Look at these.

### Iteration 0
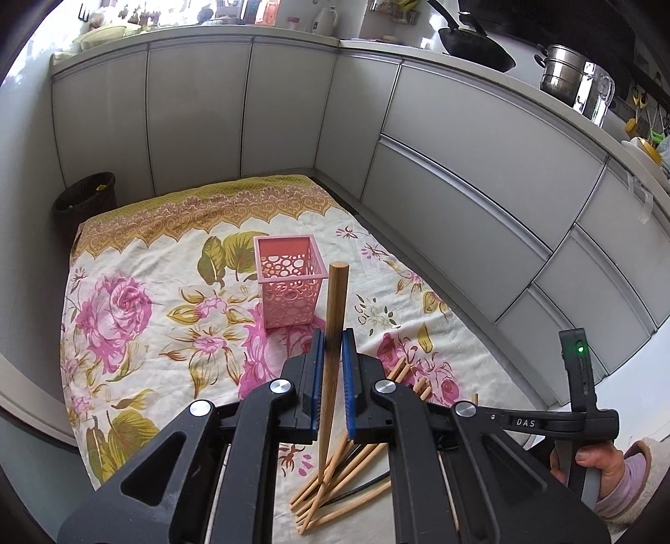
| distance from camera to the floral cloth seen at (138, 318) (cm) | 29 |
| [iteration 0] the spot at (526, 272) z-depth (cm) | 61 |
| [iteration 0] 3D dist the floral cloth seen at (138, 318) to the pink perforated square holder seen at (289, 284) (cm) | 24 |

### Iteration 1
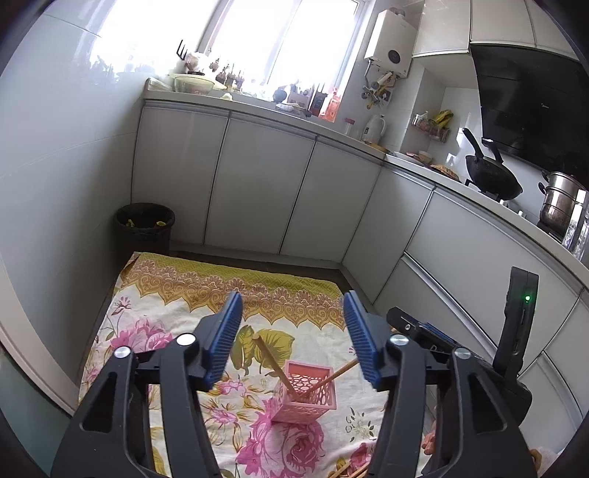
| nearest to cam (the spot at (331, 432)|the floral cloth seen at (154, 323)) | spot at (331, 432) |
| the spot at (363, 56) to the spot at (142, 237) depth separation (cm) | 55 |
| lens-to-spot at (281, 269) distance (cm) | 125 |

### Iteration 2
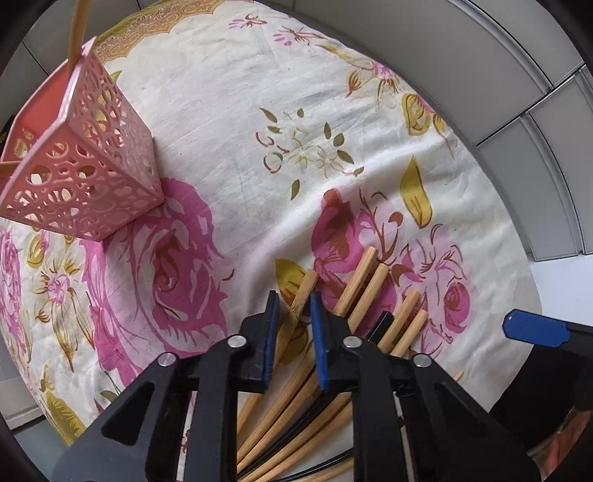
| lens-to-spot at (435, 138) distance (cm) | 15 |
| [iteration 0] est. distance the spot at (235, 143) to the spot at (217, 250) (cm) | 78 |
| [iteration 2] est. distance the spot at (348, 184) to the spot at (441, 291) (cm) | 10 |
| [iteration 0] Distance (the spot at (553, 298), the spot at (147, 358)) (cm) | 92 |
